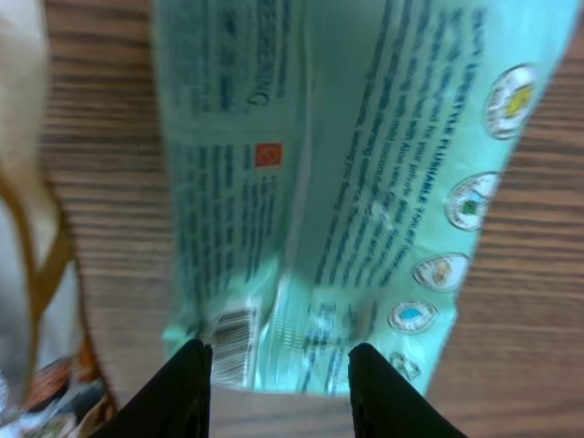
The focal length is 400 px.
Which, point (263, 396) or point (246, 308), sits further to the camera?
point (263, 396)

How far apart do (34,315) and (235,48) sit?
8.7 centimetres

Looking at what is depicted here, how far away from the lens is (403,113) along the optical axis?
0.307 ft

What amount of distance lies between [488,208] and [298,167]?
0.055m

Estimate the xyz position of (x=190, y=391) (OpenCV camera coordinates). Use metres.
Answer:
(-0.019, 0.033, 0.075)

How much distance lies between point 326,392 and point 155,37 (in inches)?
4.71

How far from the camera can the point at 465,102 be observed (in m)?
0.092

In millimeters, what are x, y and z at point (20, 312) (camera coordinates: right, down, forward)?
(-71, 24, 101)

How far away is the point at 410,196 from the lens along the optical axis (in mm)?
102

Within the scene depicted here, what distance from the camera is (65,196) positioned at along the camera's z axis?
0.106 m

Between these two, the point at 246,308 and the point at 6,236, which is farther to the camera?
the point at 246,308

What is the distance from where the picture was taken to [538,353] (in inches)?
5.16

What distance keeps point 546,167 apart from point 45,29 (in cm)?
13.0

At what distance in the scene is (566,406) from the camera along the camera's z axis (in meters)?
0.141

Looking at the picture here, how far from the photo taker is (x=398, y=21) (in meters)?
0.086

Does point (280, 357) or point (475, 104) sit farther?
point (280, 357)

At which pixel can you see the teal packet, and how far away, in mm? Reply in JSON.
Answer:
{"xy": [354, 183], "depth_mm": 101}

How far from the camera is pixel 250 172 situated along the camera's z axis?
9.8 cm
